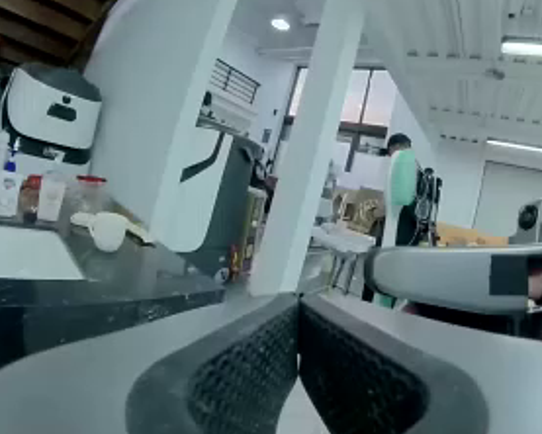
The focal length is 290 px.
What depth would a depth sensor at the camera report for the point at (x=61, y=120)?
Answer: 1.39 metres.
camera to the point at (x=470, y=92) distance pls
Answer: The depth is 3.16 metres.
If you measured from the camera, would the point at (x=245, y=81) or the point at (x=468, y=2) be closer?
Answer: Going with the point at (x=468, y=2).
